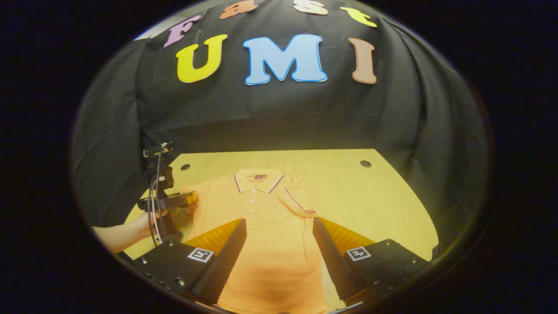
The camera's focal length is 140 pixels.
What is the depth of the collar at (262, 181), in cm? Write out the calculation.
Physical span ≈ 15.7 cm
Edge pixels: (235, 181), (279, 181)
Span in the image = 279 - 235 = 44 px
Distance from the camera = focal length × physical span / span in the image = 140 × 15.7 / 44 = 50.0 cm
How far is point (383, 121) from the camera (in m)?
0.55
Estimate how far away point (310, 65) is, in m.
0.45
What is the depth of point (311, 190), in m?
0.44
